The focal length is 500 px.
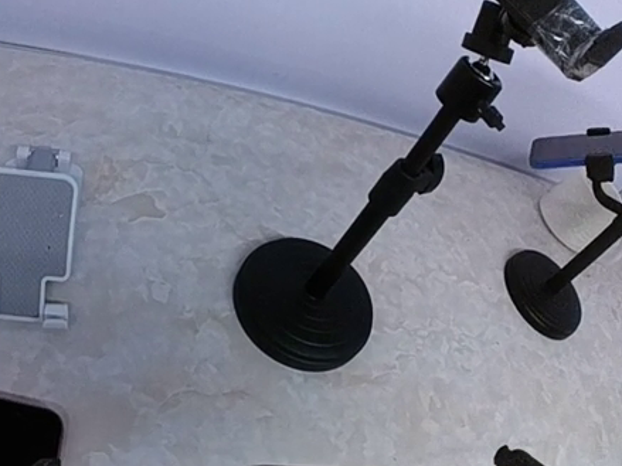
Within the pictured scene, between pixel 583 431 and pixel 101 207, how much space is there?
49.3cm

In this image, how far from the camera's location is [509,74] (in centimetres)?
60.0

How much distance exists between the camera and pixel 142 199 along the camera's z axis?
388 millimetres

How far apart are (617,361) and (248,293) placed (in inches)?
18.34

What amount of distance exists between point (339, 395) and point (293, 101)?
378 mm

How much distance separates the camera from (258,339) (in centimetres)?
34.6

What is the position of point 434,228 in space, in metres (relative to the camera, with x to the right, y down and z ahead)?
(0.131, -0.005, 0.521)

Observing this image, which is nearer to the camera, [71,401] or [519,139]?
[71,401]

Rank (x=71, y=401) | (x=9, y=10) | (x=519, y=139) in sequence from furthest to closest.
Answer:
(x=519, y=139) > (x=9, y=10) > (x=71, y=401)

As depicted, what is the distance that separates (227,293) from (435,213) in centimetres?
27.2

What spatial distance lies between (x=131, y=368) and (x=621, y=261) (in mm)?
716

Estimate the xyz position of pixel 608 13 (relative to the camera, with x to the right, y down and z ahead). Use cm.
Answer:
(39.0, -28.3, 53.0)

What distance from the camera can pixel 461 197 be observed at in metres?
0.581

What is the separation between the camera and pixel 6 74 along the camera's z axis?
1.349 ft

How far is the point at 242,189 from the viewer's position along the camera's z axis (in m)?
0.441

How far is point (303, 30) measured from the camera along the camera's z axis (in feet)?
1.732

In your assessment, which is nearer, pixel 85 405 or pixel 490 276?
pixel 85 405

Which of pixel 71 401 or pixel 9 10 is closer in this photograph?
pixel 71 401

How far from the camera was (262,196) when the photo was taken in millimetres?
446

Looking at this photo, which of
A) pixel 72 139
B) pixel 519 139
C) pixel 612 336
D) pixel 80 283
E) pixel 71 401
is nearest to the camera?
pixel 71 401

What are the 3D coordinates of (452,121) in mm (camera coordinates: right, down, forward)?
(76, -60, 257)

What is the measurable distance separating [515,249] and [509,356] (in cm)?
16.0

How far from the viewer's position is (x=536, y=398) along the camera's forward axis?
1.401 feet
